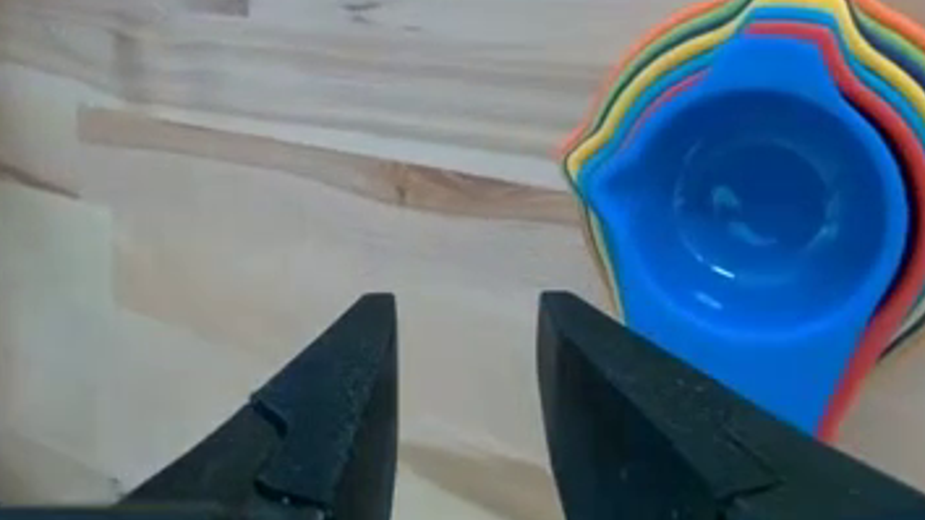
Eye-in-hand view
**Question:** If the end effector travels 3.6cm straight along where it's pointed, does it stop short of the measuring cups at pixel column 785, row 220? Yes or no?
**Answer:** Yes

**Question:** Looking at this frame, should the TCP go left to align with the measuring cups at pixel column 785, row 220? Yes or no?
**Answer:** No

